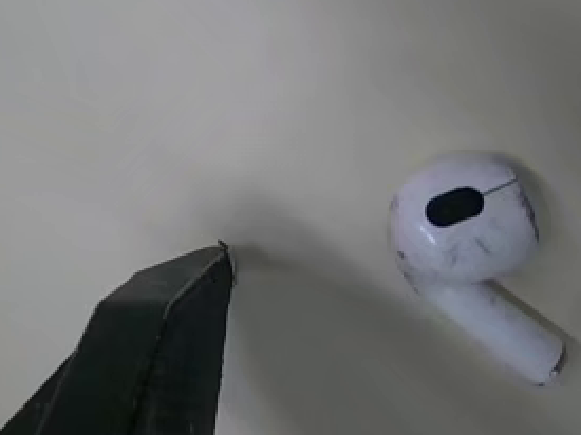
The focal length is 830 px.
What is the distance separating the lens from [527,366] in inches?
3.99

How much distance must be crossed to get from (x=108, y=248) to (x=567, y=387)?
6.2 cm

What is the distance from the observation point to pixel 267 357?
110mm

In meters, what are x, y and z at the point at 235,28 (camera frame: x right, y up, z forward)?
(-0.006, 0.023, 0.101)

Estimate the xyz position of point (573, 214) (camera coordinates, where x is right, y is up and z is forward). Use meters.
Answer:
(0.035, 0.000, 0.099)

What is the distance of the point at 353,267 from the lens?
4.14 inches

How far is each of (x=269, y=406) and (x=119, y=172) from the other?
0.036 metres

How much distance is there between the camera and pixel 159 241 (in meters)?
0.109

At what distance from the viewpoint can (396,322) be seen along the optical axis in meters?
0.106

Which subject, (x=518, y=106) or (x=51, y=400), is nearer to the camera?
(x=51, y=400)

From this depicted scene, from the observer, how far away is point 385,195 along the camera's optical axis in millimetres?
102

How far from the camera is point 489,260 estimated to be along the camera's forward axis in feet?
0.320

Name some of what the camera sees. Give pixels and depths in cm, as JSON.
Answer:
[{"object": "white earbud", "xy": [463, 231], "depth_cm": 9.7}]

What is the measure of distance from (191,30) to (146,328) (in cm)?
4.1

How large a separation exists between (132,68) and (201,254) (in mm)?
25

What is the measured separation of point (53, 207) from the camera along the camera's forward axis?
0.110 metres
